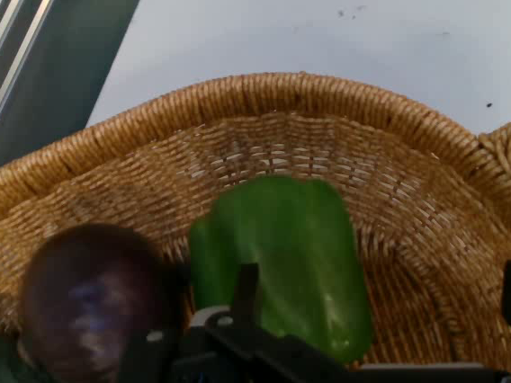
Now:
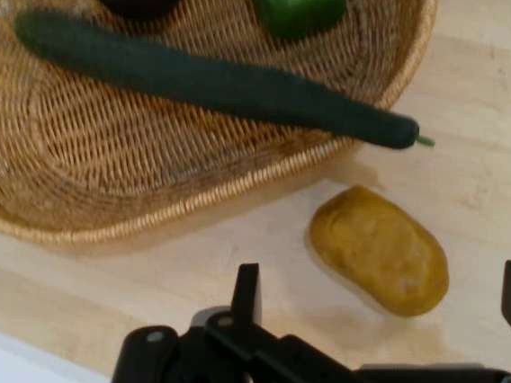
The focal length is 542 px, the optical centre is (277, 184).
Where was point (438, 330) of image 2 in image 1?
out of view
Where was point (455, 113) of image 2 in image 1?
out of view
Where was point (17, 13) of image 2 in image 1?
out of view
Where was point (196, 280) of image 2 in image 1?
out of view
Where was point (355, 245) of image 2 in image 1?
out of view
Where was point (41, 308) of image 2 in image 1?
out of view
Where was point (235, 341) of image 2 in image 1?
on the gripper
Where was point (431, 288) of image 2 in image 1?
out of view
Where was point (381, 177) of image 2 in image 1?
out of view
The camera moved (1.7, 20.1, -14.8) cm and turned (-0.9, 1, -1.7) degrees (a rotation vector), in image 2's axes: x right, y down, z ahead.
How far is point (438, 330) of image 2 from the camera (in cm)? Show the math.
Match in image 1: out of view, so can't triangulate
Estimated depth ≈ 35.3 cm
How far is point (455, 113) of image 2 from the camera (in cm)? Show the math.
Match in image 1: out of view, so can't triangulate
Estimated depth ≈ 38.7 cm
